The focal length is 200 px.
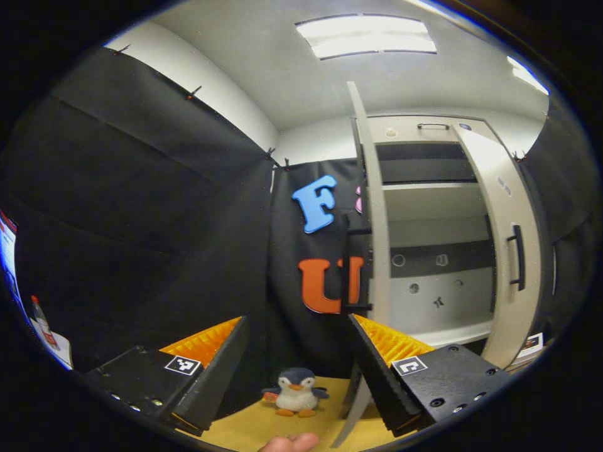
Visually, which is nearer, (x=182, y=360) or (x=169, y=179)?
(x=182, y=360)

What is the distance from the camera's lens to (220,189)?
0.706 m

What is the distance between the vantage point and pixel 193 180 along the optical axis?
0.588 metres

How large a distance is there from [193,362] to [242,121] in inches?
71.36

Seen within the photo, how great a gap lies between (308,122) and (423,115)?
1736mm

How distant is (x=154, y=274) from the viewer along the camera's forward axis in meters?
0.430

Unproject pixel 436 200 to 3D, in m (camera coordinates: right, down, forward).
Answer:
(0.389, -0.084, 0.479)

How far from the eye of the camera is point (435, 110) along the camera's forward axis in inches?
53.88

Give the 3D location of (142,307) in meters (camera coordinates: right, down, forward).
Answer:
(-0.427, 0.246, 0.368)

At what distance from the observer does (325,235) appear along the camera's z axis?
899 mm

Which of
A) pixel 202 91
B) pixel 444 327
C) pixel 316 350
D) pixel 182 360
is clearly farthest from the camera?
pixel 202 91

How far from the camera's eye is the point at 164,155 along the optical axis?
1.548 feet

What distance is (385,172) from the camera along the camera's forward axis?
2.024 feet

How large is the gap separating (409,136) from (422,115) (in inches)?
5.99

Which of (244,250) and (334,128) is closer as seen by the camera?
(244,250)

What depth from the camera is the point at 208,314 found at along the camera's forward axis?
1.829ft

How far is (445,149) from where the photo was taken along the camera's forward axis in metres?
0.446

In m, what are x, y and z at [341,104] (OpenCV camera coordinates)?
(0.406, -1.396, 1.656)

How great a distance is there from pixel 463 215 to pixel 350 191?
0.540 meters

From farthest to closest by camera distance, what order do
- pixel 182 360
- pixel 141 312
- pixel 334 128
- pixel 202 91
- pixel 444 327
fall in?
pixel 334 128, pixel 202 91, pixel 444 327, pixel 141 312, pixel 182 360

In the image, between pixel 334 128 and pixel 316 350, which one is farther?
pixel 334 128

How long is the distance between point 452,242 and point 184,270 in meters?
0.869

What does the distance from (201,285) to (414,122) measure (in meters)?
0.901
